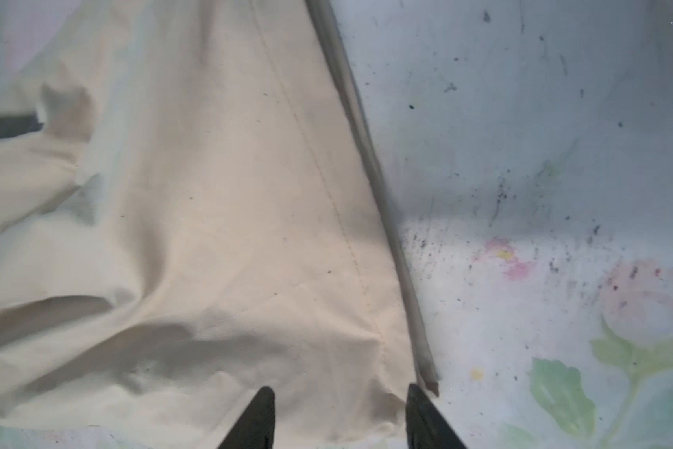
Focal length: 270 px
Input: How far do I need to slide sideways to line up with the cloth near column 197, row 225?
Output: left: 0.093 meters
Input: Tell me whether the jaws would still fall short of the cloth near column 197, row 225 once pushed 0.2 meters along their axis. Return a boolean.
Output: false
Input: Along the hand's up/down axis, how far is the cloth near column 197, row 225 from the gripper's pointing line?
Output: up: 0.017 meters
